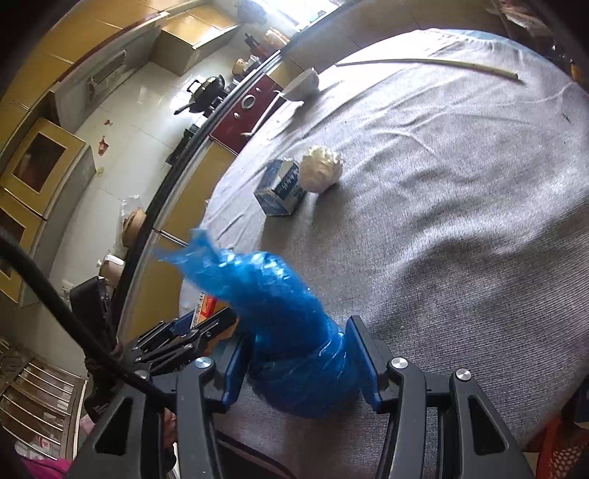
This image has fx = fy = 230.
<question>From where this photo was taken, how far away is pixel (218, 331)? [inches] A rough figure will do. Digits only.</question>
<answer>8</answer>
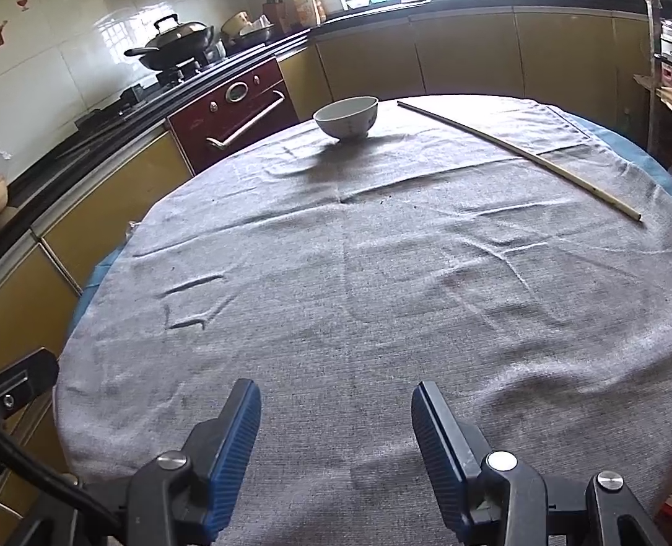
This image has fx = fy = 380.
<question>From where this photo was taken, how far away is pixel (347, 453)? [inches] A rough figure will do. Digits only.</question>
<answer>9</answer>
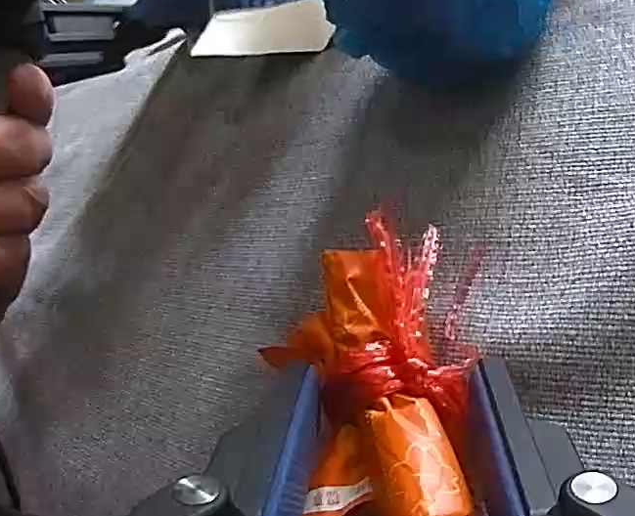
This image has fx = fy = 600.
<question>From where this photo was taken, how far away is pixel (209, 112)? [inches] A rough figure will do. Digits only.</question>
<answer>10</answer>
